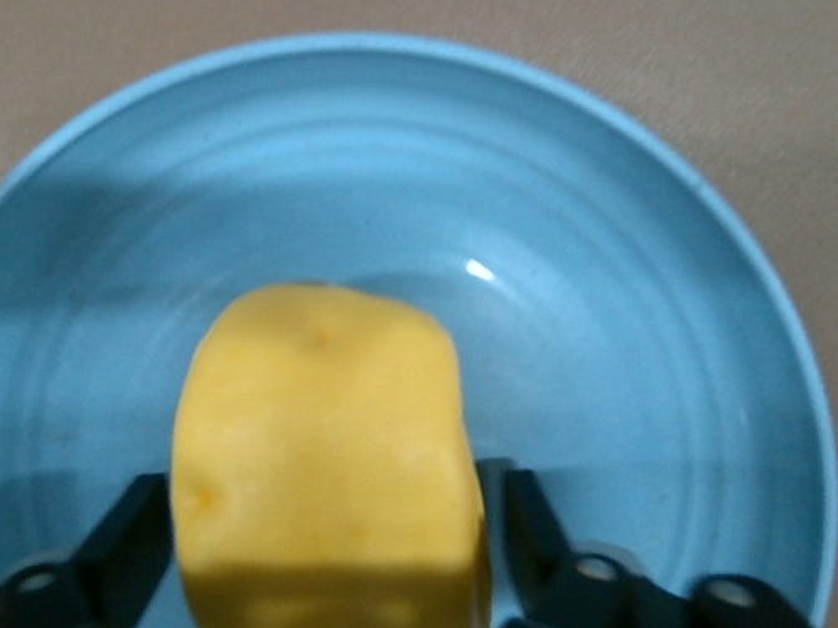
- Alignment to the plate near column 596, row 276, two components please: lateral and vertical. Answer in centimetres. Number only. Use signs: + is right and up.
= (+5.7, +5.9)
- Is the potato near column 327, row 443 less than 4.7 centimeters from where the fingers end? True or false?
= false
